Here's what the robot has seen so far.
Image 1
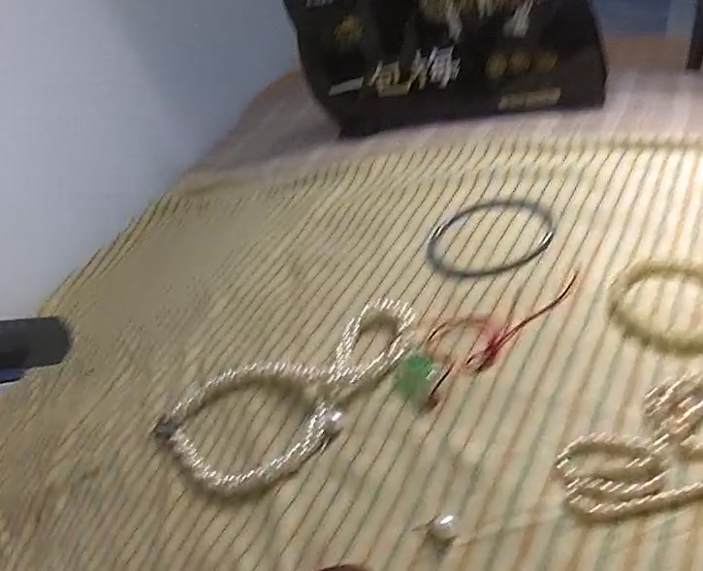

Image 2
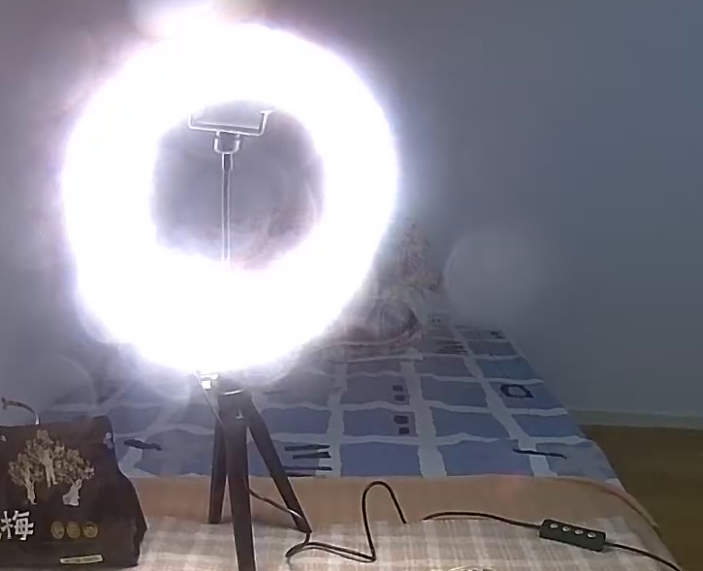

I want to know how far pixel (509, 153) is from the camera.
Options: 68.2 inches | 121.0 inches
68.2 inches
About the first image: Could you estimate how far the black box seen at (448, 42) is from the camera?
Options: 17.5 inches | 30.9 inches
17.5 inches
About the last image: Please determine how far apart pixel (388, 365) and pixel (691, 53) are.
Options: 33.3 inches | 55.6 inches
55.6 inches
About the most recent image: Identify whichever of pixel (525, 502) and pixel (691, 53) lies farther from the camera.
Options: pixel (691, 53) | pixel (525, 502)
pixel (691, 53)
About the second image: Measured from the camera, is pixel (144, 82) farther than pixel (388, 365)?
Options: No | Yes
No
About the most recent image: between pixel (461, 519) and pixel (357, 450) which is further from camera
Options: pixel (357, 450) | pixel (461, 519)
pixel (357, 450)
